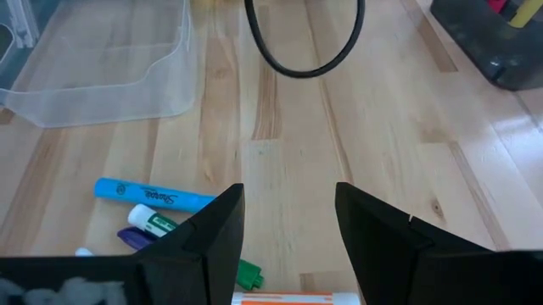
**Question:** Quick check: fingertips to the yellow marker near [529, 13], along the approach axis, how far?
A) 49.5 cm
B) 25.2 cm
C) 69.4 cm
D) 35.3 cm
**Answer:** B)

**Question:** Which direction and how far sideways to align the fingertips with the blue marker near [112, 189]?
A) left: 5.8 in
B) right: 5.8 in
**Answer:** A)

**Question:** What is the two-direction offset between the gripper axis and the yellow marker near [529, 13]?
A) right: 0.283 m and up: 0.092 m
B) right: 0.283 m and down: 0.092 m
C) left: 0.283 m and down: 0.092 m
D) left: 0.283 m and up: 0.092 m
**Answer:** A)

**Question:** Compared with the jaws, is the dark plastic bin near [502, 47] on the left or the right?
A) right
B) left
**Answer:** A)

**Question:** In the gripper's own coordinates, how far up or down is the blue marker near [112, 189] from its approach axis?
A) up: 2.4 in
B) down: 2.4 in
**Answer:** B)

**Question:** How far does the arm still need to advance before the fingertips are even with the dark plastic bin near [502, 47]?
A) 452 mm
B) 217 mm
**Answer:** B)

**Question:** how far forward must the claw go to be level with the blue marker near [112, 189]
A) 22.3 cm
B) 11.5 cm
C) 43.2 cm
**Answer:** B)

